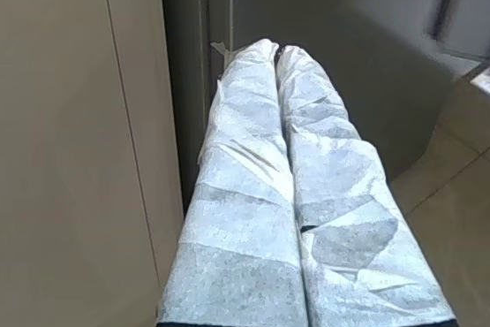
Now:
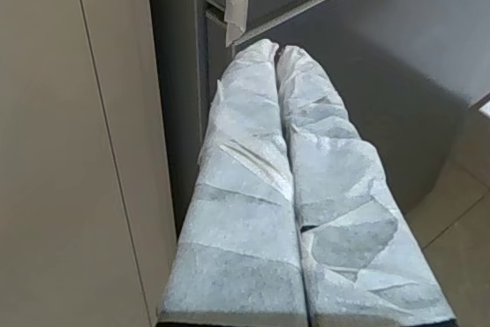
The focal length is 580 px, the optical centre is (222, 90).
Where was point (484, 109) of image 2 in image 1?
[475, 80]
